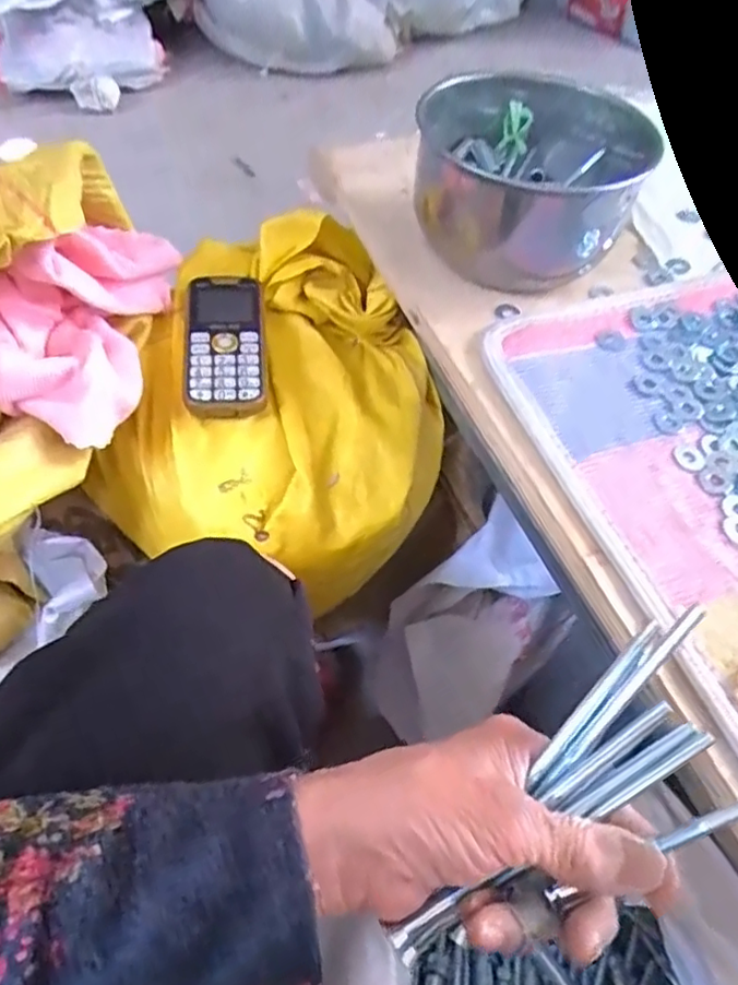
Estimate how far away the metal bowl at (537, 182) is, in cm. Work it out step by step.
Opposite edges: (416, 160), (660, 160)
Real size parallel to the image plane ~ 18.8 cm
Apparent size = 660 - 416 = 244 px
Focal length ~ 660 px
Depth = focal length * real size / apparent size = 660 * 18.8 / 244 = 50.9 cm
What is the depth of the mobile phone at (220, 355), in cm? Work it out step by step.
Opposite edges: (224, 278), (223, 417)
Real size parallel to the image plane ~ 10.7 cm
Apparent size = sqrt((224 - 223)**2 + (417 - 278)**2) = 139 px
Depth = focal length * real size / apparent size = 660 * 10.7 / 139 = 50.8 cm
